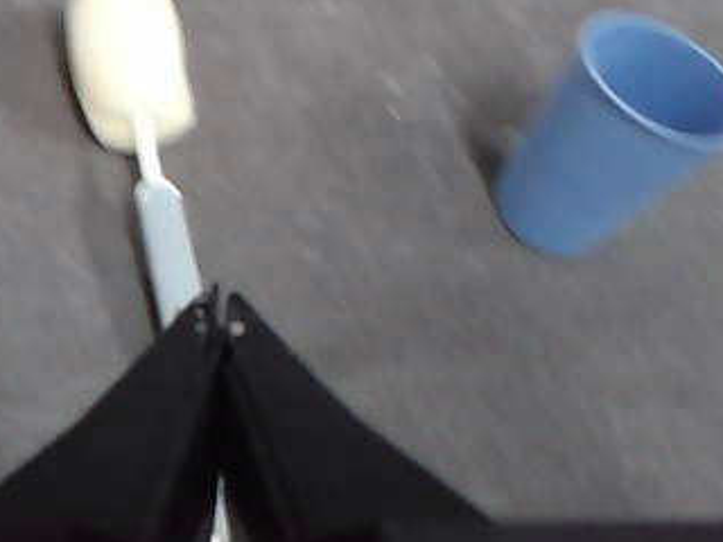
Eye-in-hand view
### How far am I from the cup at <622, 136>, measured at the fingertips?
36.2 cm

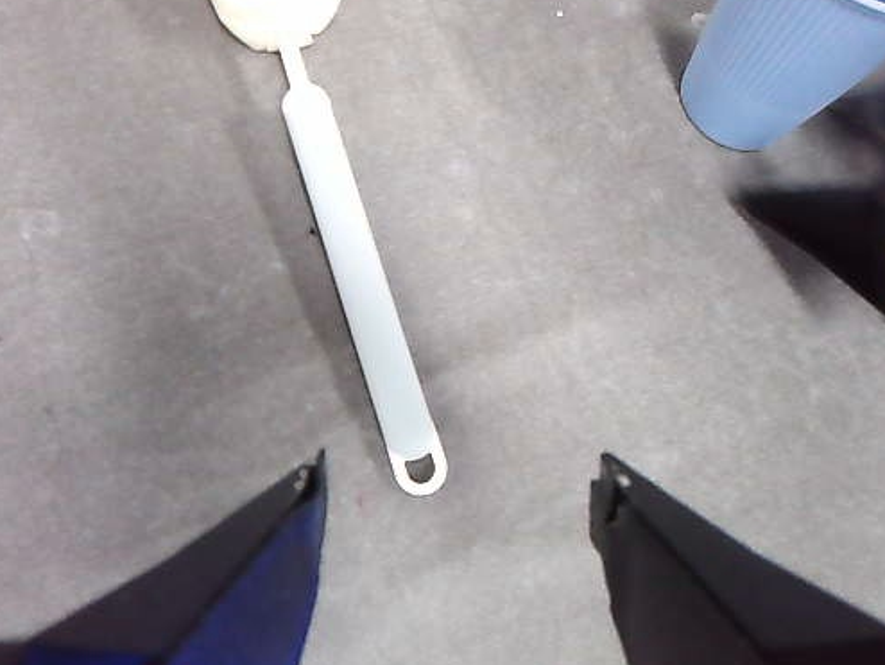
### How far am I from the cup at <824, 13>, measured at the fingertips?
23.3 cm

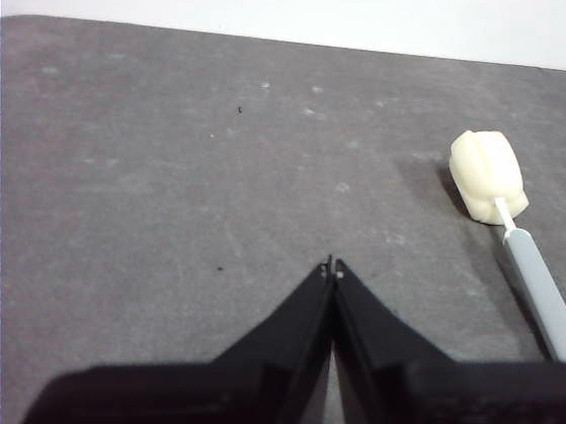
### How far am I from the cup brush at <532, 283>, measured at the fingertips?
21.2 cm

